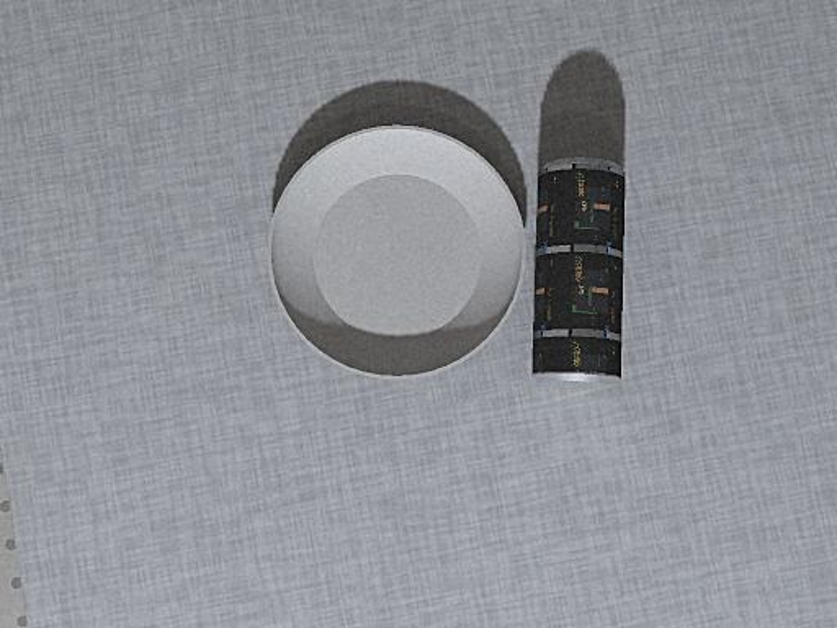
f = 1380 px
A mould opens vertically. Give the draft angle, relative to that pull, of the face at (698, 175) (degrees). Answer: 90
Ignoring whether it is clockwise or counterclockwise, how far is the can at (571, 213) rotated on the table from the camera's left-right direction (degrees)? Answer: 88
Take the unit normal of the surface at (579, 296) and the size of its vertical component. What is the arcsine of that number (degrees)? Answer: 85
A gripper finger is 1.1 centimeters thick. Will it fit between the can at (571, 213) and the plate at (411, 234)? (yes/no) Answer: no
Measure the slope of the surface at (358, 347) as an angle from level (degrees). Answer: 31
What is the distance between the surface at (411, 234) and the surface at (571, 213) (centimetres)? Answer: 10.6
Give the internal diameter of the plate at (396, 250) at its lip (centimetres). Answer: 15.3
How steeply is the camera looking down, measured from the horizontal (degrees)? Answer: 82
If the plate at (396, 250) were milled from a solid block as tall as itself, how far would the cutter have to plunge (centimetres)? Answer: 1.8
